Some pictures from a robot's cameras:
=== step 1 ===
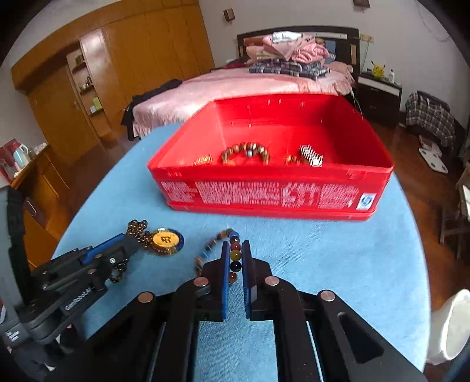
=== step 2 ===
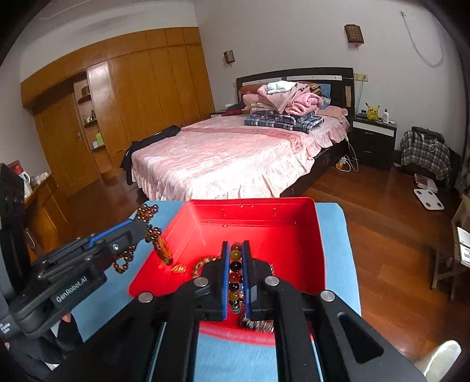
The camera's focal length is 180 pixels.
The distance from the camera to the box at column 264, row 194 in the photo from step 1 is 0.161 metres.
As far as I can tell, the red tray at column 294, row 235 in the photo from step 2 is 0.321 metres from the camera.
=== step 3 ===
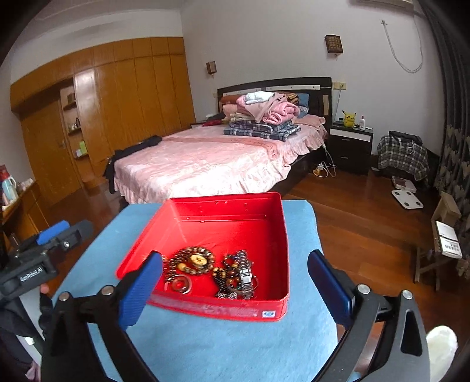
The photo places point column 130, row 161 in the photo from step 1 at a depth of 0.360 metres.
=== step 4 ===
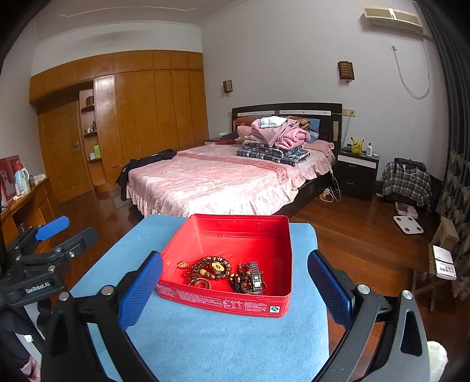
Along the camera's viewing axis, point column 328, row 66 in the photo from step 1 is 1.304 metres out.
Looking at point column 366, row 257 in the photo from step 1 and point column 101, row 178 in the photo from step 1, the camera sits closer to point column 366, row 257 in the photo from step 1.
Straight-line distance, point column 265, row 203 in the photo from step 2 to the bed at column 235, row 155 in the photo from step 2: 0.596 metres.
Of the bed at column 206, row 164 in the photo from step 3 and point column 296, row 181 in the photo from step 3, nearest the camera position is the bed at column 206, row 164 in the photo from step 3.
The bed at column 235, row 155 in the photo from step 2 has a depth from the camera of 0.875 metres.
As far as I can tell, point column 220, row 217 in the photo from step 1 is 0.199 metres from the camera.
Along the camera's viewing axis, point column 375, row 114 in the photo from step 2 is 1.197 metres out.
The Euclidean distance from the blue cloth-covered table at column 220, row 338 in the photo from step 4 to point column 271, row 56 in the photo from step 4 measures 3.120 metres.
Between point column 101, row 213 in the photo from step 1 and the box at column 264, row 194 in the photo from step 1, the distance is 0.277 metres.
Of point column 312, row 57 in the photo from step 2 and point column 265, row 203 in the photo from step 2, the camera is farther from point column 312, row 57 in the photo from step 2.
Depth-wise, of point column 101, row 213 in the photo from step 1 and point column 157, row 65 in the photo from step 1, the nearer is point column 101, row 213 in the photo from step 1.
